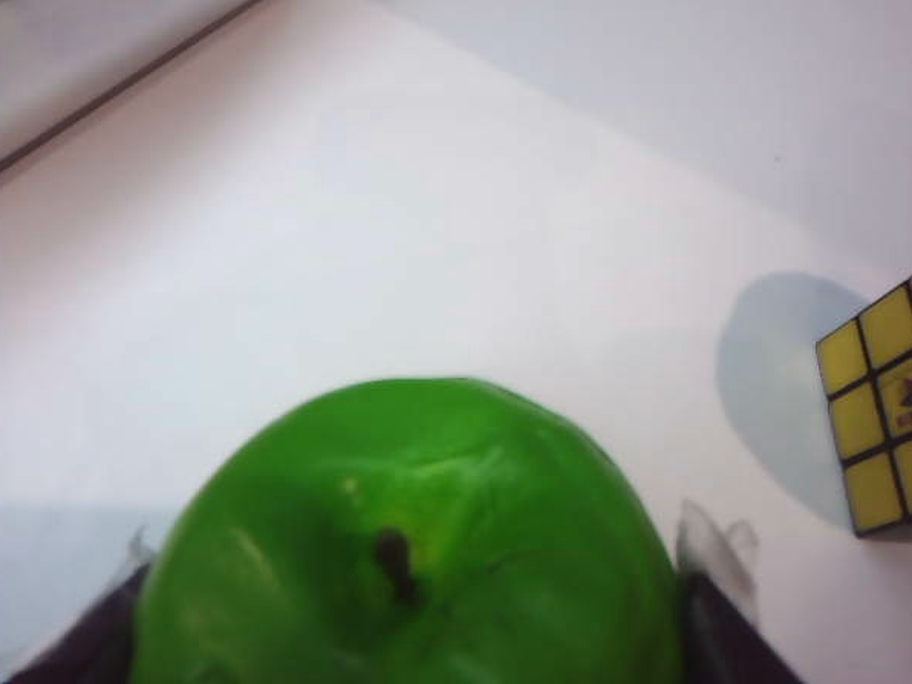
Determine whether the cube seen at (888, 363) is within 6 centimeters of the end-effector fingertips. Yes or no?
No
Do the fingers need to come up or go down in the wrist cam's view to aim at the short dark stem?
Up
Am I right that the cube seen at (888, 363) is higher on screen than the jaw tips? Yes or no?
Yes
